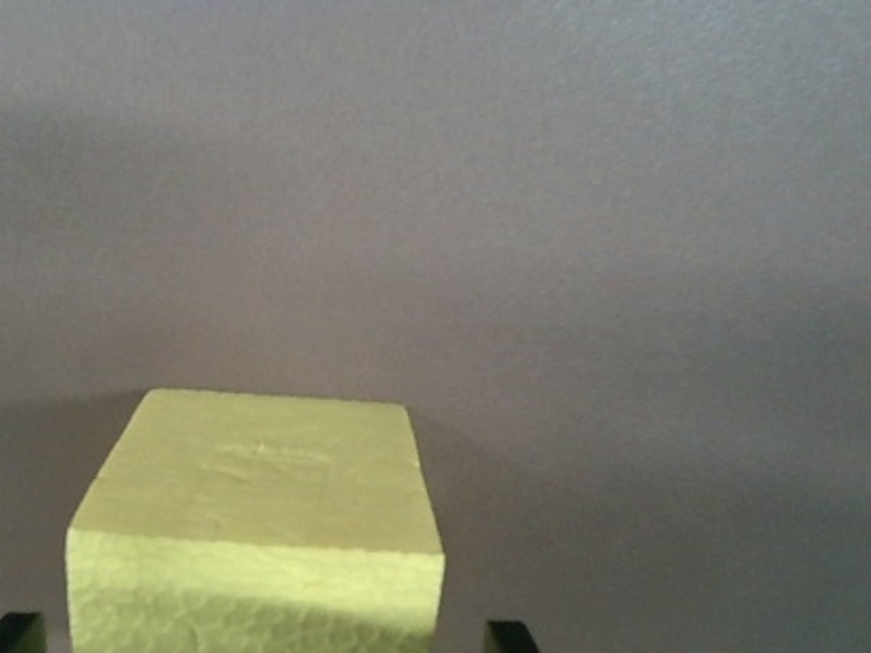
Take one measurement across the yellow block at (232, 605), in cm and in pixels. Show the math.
Physical span ≈ 5.5 cm
Edge pixels: (70, 594), (433, 620)
Apparent span = sqrt((433 - 70)^2 + (620 - 594)^2) = 364 px
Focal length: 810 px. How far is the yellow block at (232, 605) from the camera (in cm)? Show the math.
Depth = focal length * physical span / apparent span = 810 * 5.5 / 364 = 12.2 cm
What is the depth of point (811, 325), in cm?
17.3
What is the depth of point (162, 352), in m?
0.178
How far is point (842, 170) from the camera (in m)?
0.162
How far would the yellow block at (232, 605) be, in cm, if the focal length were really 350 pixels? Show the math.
Depth = focal length * physical span / apparent span = 350 * 5.5 / 364 = 5.3 cm
